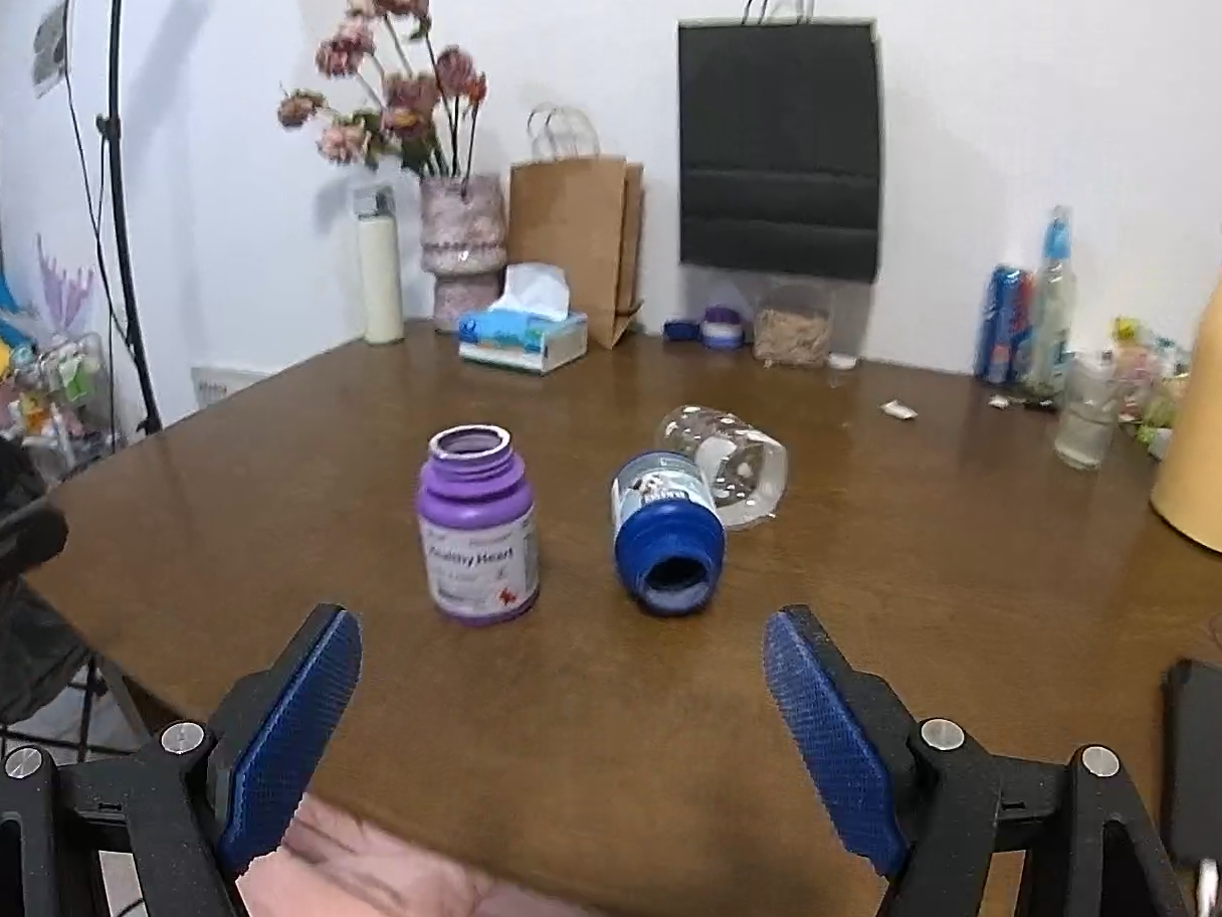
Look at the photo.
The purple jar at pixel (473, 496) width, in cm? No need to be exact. 6cm.
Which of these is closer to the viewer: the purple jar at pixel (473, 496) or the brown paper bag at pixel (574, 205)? The purple jar.
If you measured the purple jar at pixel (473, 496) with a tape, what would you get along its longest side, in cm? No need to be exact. 11cm.
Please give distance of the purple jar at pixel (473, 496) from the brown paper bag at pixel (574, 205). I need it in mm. 626mm.
